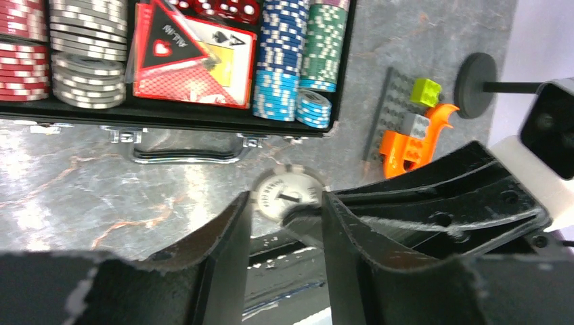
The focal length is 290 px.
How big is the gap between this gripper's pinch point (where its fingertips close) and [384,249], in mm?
76

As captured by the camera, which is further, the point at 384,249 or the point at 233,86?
the point at 233,86

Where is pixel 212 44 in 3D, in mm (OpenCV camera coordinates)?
(-64, -96, 234)

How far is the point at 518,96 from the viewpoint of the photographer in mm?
550

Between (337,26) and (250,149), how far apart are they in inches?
5.62

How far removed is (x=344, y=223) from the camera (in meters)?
0.100

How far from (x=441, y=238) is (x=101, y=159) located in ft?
0.834

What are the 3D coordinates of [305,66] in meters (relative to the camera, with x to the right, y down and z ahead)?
(0.013, -0.093, 0.277)

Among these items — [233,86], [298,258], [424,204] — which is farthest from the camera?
[298,258]

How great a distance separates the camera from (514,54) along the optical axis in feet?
1.803

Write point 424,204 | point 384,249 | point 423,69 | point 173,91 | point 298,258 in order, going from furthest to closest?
point 423,69
point 298,258
point 173,91
point 424,204
point 384,249

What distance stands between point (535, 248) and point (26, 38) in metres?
0.298

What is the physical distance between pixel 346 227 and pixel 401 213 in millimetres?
69

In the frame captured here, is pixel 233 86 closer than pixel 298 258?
Yes

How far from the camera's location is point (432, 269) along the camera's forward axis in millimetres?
40

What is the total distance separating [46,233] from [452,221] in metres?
0.290

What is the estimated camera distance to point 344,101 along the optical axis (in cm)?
35.8

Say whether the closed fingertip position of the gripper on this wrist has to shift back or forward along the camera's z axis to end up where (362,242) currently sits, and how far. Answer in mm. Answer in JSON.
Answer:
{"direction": "back", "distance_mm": 66}

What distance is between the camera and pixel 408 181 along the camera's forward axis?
0.168 meters

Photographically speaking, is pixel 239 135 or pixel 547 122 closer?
pixel 547 122

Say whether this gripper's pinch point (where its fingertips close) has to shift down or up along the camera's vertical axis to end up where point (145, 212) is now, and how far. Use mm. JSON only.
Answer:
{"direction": "down", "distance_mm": 27}

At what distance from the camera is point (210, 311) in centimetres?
6.6

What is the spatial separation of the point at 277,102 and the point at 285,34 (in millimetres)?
57

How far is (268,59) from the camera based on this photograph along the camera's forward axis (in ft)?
0.829

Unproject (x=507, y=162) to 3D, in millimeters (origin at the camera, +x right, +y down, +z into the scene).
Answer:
(123, -1, 166)

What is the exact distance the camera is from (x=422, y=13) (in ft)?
1.292

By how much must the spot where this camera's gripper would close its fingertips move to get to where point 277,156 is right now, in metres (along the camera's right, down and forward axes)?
(-0.013, -0.027, 0.178)
